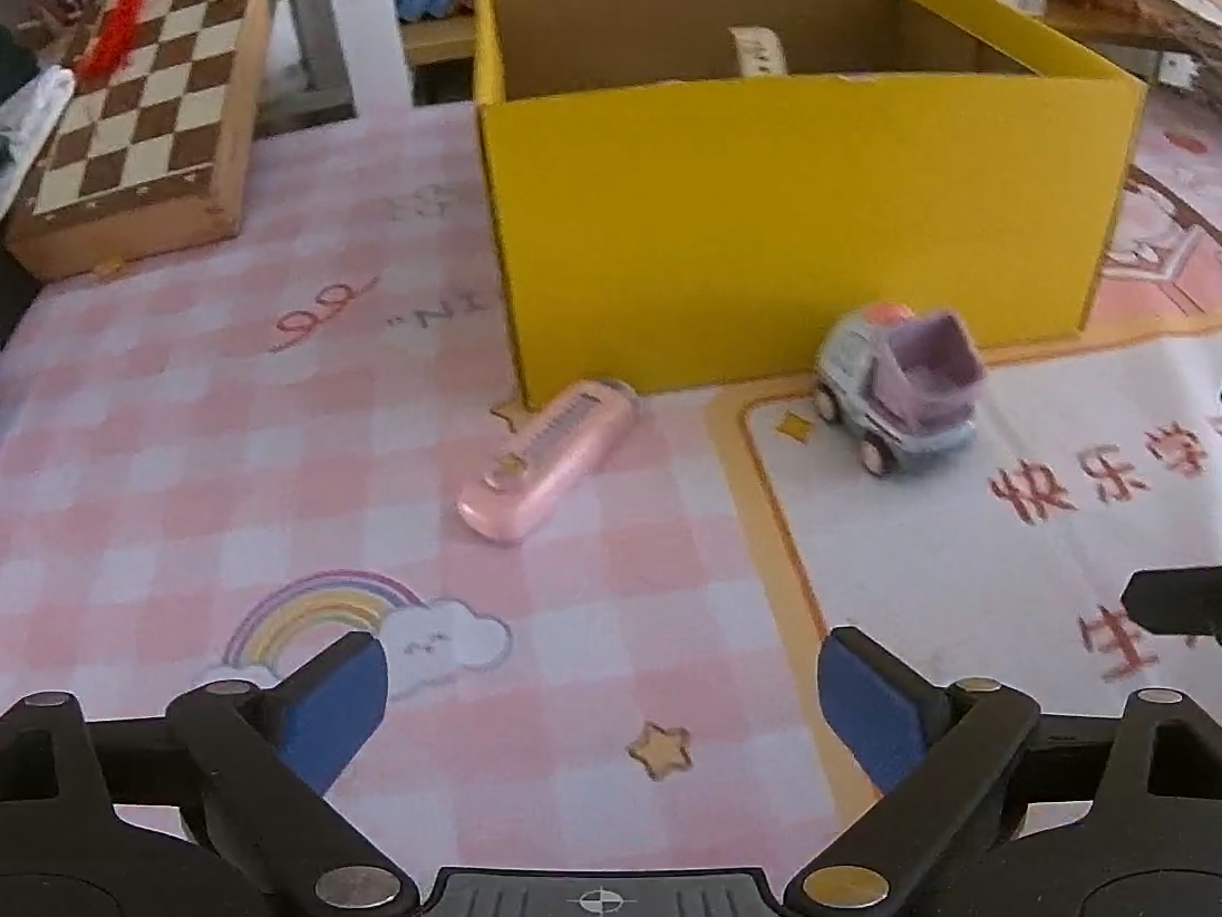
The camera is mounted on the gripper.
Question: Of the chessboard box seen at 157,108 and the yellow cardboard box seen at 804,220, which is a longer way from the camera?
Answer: The chessboard box.

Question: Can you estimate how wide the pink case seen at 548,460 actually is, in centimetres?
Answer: I'd estimate 2.7 cm.

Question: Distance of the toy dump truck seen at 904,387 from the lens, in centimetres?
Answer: Its depth is about 24.4 cm.

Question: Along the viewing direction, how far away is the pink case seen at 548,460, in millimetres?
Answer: Close to 266 mm.

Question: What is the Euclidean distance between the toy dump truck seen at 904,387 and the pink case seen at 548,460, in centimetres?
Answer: Somewhere around 11.5 cm.

